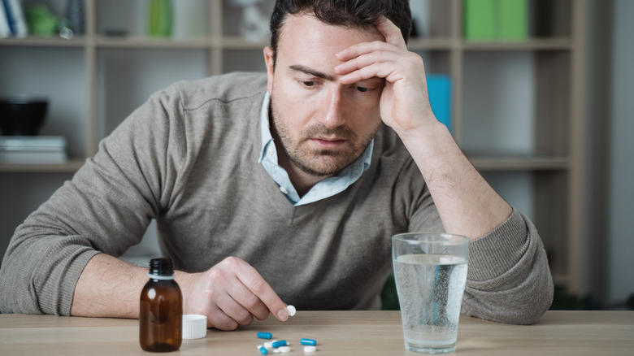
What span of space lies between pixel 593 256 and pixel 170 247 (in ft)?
7.96

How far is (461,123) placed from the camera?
11.2 feet

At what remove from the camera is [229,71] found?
318 centimetres

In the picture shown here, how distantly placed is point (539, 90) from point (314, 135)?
233 cm

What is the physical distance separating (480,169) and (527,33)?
2.63 feet

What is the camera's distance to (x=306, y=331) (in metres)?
1.06

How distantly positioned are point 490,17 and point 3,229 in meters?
2.43

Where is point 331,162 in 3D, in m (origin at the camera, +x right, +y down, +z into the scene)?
(0.03, -0.03, 1.44)

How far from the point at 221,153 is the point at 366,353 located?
77 cm

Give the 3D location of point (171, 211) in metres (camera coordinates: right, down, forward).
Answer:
(-0.33, 0.08, 1.56)

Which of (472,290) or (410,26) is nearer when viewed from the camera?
(472,290)

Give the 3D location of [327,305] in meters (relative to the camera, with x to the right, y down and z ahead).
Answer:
(0.02, 0.31, 1.66)

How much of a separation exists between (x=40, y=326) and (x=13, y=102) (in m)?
2.02

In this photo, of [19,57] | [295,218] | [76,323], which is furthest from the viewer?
[19,57]

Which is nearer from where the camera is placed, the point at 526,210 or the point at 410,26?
the point at 410,26

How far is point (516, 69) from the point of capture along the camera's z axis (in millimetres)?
3463

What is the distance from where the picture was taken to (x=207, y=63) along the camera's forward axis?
3.23 metres

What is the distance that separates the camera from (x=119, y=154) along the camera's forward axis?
149cm

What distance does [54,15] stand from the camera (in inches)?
122

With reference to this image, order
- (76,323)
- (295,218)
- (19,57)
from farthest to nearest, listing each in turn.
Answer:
(19,57) > (295,218) > (76,323)

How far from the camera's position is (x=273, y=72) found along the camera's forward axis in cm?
153

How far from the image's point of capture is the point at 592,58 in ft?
10.9

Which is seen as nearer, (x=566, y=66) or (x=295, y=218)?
(x=295, y=218)
